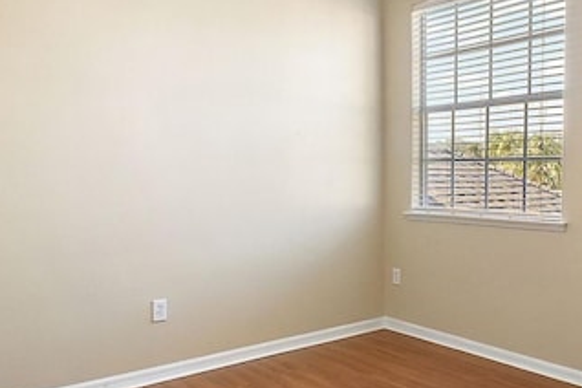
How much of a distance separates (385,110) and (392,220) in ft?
2.56

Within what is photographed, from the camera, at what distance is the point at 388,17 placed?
4.02 meters

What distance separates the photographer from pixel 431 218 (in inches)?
148

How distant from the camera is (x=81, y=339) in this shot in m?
3.10

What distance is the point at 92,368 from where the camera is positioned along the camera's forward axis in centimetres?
313

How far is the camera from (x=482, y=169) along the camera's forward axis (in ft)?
11.3

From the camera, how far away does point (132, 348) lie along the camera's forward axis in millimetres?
3236

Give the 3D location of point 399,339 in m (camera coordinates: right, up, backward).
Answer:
(0.73, -0.94, -3.86)

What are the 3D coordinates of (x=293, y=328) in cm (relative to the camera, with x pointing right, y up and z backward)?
(4, -83, -377)

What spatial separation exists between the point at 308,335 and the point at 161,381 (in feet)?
3.11

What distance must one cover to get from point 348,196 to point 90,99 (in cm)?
173

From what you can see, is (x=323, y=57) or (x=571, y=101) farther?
(x=323, y=57)

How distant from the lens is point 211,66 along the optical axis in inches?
134

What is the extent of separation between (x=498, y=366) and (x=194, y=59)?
7.93 feet

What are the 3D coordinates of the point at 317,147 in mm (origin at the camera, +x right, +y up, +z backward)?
(188, 311, -3827)

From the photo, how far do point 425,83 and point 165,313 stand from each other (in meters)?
2.14

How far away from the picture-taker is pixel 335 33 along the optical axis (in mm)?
3853

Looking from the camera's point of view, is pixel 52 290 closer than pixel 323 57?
Yes

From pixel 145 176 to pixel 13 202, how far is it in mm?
608

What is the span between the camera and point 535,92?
10.0 feet

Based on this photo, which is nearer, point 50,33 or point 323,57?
point 50,33
